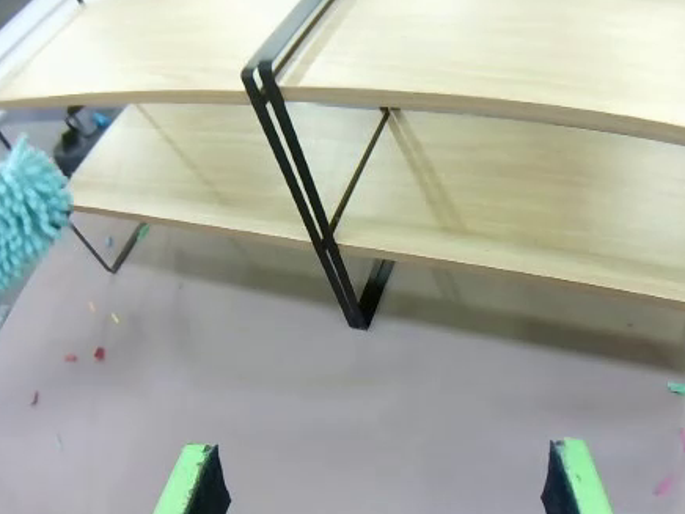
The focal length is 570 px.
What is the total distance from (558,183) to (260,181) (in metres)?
0.313

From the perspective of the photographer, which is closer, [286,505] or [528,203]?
[528,203]

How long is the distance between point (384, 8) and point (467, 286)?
35.0cm

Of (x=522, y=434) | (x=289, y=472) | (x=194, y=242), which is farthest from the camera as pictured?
(x=194, y=242)

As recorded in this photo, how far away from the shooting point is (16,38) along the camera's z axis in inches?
64.11

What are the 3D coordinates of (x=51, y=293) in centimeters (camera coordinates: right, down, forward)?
(-47.0, 5.1, 82.9)

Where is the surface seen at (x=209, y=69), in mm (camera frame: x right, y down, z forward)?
(-107, -151, 432)

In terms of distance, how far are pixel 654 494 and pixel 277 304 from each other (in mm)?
490

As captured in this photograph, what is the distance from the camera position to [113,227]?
2.879 ft

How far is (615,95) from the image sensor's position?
0.315 meters

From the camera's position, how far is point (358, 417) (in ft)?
1.947

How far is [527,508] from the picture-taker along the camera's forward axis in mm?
491

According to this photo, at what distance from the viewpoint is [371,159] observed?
59.4 cm

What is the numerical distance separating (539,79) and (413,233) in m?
0.212

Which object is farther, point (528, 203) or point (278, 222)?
point (278, 222)

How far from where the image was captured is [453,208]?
20.69 inches

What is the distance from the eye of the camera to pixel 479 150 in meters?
0.567
